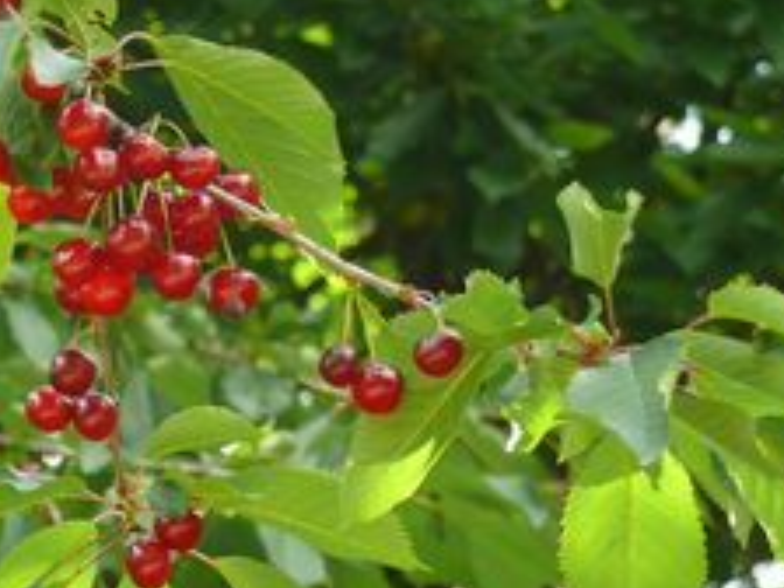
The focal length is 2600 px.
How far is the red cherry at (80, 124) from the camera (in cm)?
103.1
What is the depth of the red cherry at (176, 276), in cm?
107.2
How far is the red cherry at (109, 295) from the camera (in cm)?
109.0
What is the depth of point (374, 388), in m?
1.035
